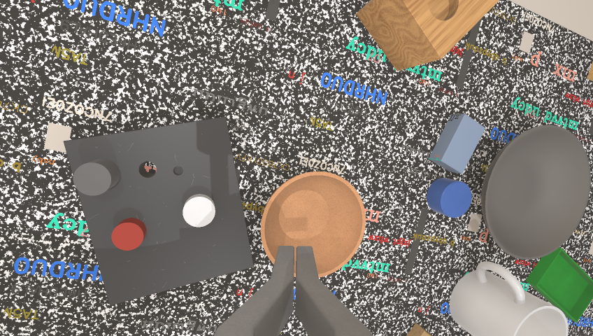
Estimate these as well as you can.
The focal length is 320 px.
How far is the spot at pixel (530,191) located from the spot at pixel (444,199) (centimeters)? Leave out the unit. 16.2
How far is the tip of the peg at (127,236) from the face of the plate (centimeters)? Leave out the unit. 1.4
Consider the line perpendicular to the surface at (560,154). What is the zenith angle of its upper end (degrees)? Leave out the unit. 46
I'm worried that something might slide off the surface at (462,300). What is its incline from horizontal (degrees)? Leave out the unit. 90
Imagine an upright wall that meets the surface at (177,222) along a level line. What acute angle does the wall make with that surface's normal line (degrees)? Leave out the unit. 0
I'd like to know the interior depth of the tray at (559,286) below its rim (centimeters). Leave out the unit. 1.3
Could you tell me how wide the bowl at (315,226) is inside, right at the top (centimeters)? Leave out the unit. 10.2
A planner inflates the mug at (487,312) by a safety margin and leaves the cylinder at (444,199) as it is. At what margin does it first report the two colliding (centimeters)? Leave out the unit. 6.7
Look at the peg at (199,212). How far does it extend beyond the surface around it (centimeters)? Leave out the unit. 1.1
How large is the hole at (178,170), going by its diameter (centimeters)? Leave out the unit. 0.8
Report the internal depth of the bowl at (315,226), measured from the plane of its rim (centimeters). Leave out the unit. 3.8
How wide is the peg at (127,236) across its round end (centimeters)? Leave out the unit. 2.5
